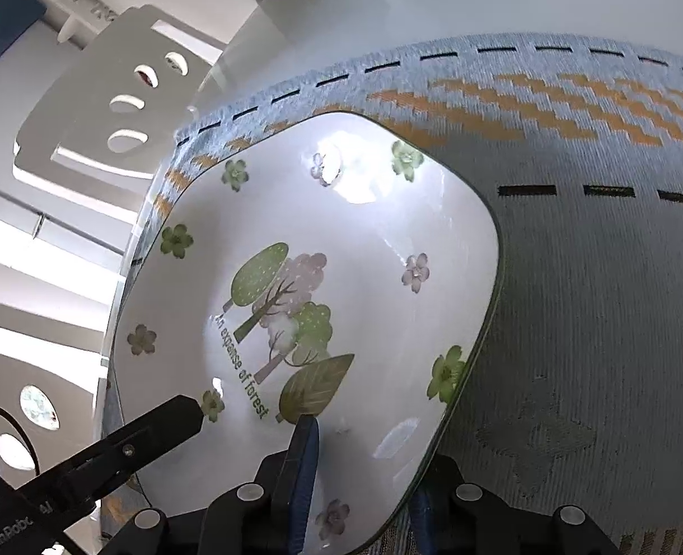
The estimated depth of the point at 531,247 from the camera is 4.8 inches.
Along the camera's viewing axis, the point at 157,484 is 4.8 inches out.
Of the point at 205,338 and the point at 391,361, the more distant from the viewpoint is the point at 205,338.
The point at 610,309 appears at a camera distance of 3.9 inches.
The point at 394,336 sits 4.7 inches from the camera.
